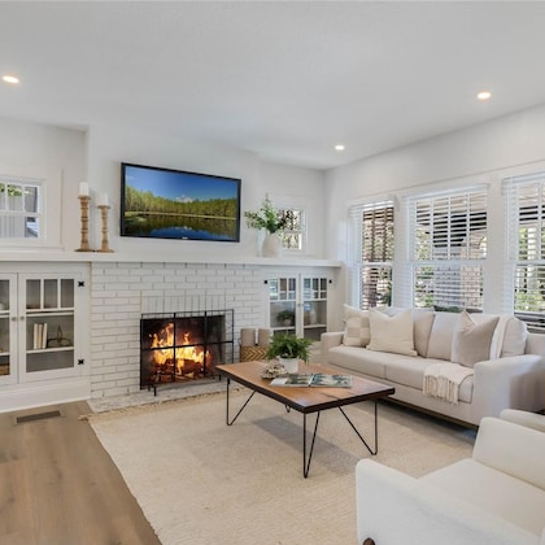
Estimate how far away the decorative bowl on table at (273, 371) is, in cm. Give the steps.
Edge pixels: (261, 372), (288, 372)
Physical span ≈ 20.6 cm
Apparent span = 288 − 261 = 27 px
Focal length ≈ 450 px
Distance from the camera = focal length × physical span / apparent span = 450 × 20.6 / 27 = 343.3 cm
